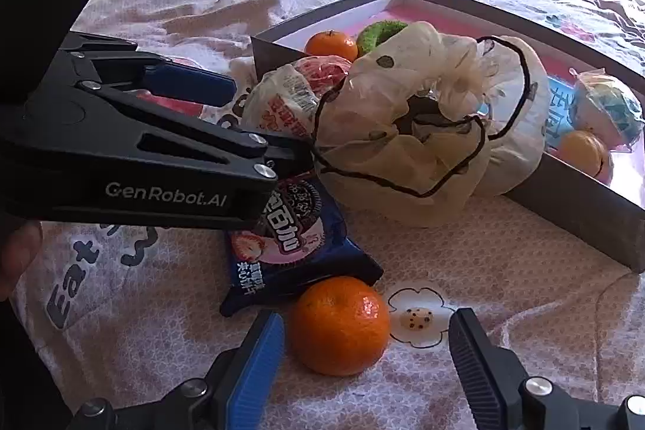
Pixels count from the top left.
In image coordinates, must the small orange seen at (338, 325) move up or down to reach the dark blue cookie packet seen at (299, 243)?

up

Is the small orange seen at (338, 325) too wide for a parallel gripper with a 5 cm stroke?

nope

